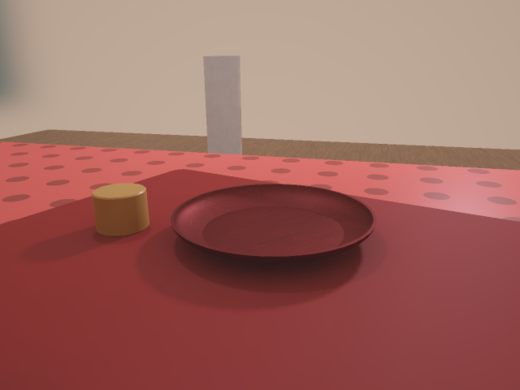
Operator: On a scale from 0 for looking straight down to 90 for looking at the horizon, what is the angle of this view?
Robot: 72 deg.
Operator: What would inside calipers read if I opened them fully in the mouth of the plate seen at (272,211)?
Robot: 14.1 cm.
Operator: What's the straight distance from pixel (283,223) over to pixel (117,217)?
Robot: 12.2 cm.
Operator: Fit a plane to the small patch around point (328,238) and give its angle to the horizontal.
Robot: 0 deg.
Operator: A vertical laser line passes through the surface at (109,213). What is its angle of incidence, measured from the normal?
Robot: 90 deg.
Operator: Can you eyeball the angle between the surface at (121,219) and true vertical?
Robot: 0 deg.
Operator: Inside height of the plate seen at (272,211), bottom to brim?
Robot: 1.4 cm.
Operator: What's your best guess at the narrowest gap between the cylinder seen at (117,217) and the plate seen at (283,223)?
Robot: 2.4 cm.
